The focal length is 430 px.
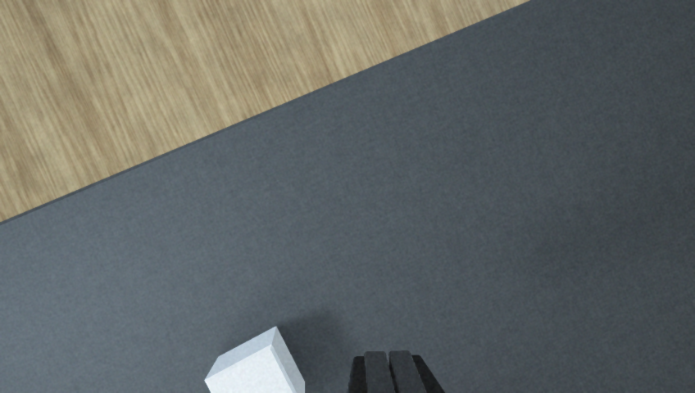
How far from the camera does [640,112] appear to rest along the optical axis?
8.97 inches

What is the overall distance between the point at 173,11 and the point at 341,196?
33.98 inches

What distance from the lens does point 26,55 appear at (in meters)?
0.863

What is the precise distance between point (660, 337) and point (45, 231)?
31.0 cm

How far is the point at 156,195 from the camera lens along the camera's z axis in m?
0.203

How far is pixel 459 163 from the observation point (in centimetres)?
21.7

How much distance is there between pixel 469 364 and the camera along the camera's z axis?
0.215m

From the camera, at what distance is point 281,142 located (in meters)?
0.209

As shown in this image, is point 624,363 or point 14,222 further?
point 624,363

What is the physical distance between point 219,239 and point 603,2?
0.234 metres

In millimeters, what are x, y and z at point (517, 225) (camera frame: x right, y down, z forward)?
(87, 15, 219)

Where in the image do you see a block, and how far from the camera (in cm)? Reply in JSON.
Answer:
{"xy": [256, 368], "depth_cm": 17.5}

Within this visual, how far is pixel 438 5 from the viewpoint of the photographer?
950mm

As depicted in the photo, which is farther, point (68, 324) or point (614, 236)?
point (614, 236)

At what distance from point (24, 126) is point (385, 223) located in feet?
3.085

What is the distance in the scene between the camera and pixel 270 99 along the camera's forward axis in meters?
0.907

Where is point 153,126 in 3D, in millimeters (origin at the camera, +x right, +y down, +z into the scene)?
(-399, -144, 883)
